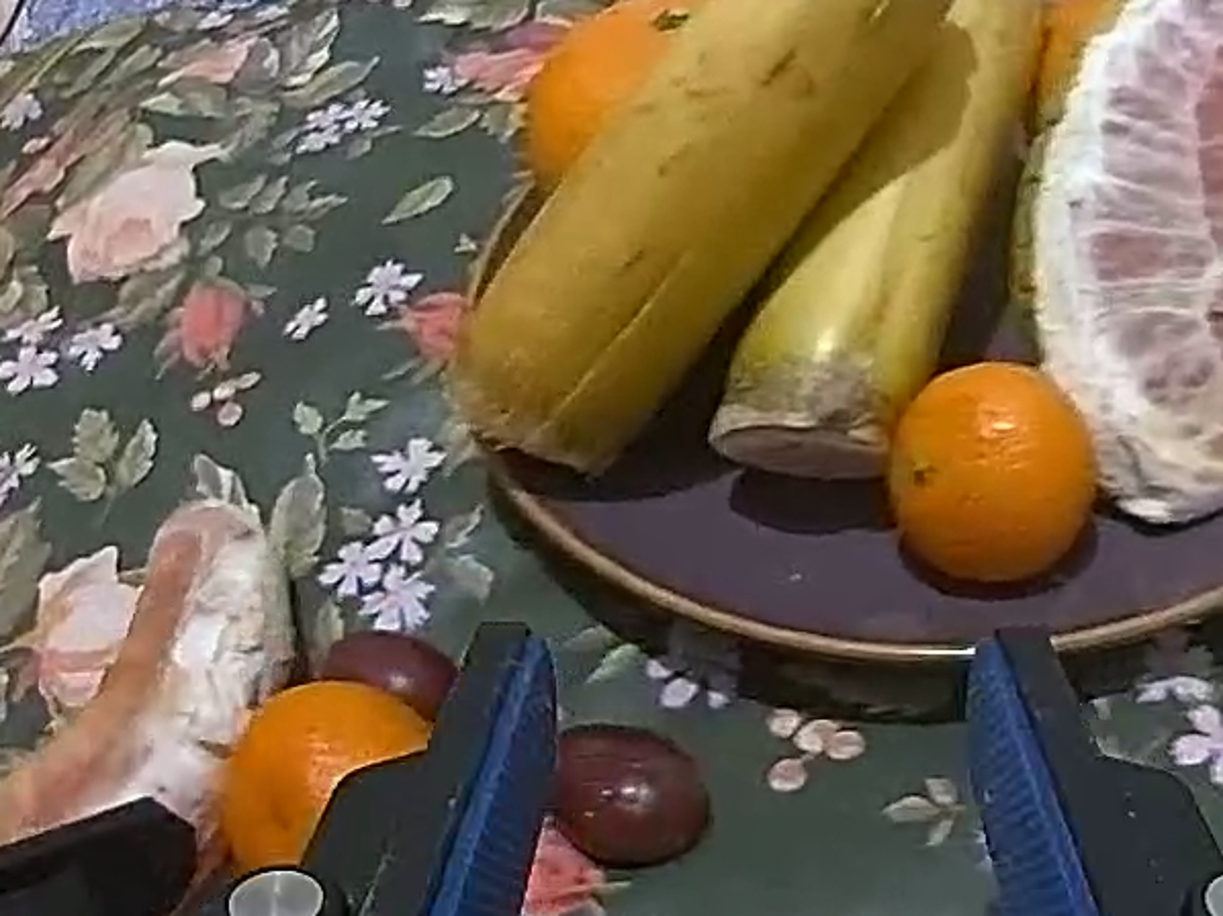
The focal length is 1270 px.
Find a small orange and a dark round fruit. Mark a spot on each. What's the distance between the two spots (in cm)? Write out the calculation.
Small orange: at (986, 454), depth ~ 18.5 cm
Dark round fruit: at (635, 796), depth ~ 17.6 cm
Difference in the image plane ~ 7.1 cm
Depth difference = 18.5 - 17.6 = 0.9 cm
Total distance = sqrt(difference in the image plane**2 + depth difference**2) = sqrt(7.1**2 + 0.9**2) = 7.2 cm
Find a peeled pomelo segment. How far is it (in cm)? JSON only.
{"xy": [1179, 170], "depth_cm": 20.2}
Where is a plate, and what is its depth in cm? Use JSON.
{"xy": [792, 567], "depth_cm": 20.6}
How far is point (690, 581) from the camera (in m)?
0.20
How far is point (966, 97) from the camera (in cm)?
22.3
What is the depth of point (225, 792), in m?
0.17
